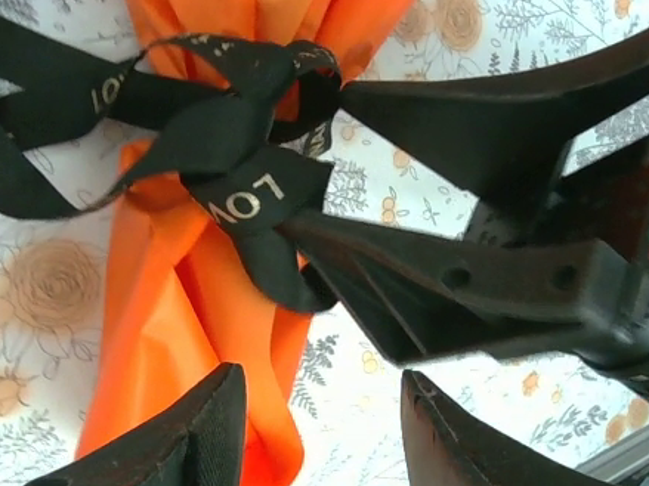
(1) Work out how far the gripper fingertips are from the orange paper located at (185, 312). Give it in cm. Round it. Just the number.
Solution: 7
(2) gap between jaw tips and the black ribbon? Give it in cm. Round it. Just the number.
Solution: 9
